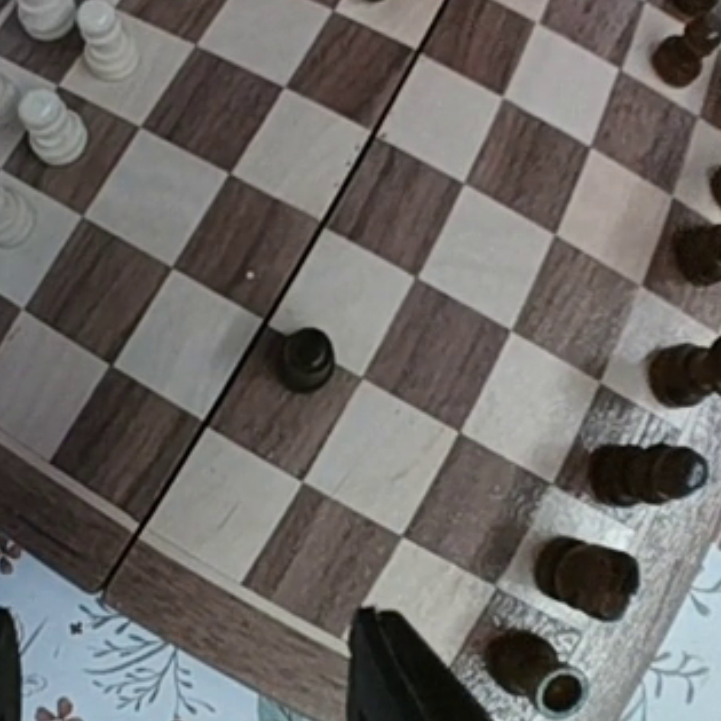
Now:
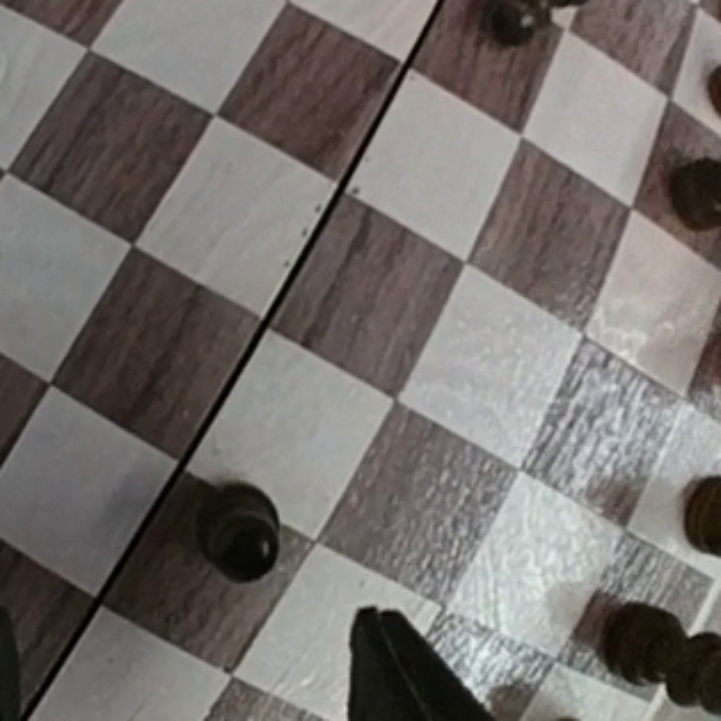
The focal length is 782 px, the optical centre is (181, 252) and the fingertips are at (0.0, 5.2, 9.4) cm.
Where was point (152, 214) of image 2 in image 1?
[243, 153]
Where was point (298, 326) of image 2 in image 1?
[345, 226]
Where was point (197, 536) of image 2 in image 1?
[277, 373]
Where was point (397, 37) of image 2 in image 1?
[411, 33]
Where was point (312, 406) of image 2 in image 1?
[356, 281]
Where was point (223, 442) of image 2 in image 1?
[294, 305]
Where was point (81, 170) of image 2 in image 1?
[193, 125]
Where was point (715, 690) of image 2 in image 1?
[667, 474]
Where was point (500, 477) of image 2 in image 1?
[496, 335]
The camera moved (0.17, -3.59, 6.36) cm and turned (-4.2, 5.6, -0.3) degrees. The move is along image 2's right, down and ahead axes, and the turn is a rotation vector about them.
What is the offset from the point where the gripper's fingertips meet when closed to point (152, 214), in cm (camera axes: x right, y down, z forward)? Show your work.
In image 1: (243, 153)
Lens distortion: small
Without the rotation = (243, 153) rotated by (4.2, -5.6, 0.3) degrees = (167, 95)
Parallax in y = 95 - 214 = -119 px
Pixels from centre = 95 - 252 = -157 px
Depth = (focal length * move down - pixels from centre * move ahead) / parallax = (782 * (-3.59) - (-157) * 6.36) / (-119) = (-2807.38 - (-998.52)) / (-119) = -1808.86 / (-119) = 15.2 cm
Right of the camera = (x - centre x) * depth / focal length = (152 - 181) * 15.2 / 782 = -0.6 cm
Down from the camera = (y - centre y) * depth / focal length = (214 - 252) * 15.2 / 782 = -0.7 cm
From the fingertips = (right, down, depth) - fingertips = (-0.6, -0.7, 15.2) - (0.0, 5.2, 9.4) = (-0.6, -5.9, 5.8) cm
Would closing now pinch that exact spot? no
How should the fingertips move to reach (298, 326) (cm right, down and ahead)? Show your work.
In image 1: (345, 226)
Lens distortion: small
Without the rotation = (345, 226) rotated by (4.2, -5.6, 0.3) degrees = (267, 170)
Parallax in y = 170 - 326 = -156 px
Pixels from centre = 170 - 252 = -82 px
Depth = (focal length * move down - pixels from centre * move ahead) / parallax = (782 * (-3.59) - (-82) * 6.36) / (-156) = (-2807.38 - (-521.52)) / (-156) = -2285.86 / (-156) = 14.7 cm
Right of the camera = (x - centre x) * depth / focal length = (298 - 181) * 14.7 / 782 = 2.2 cm
Down from the camera = (y - centre y) * depth / focal length = (326 - 252) * 14.7 / 782 = 1.4 cm
From the fingertips = (right, down, depth) - fingertips = (2.2, 1.4, 14.7) - (0.0, 5.2, 9.4) = (2.2, -3.8, 5.3) cm
Would closing now pinch that exact spot? no
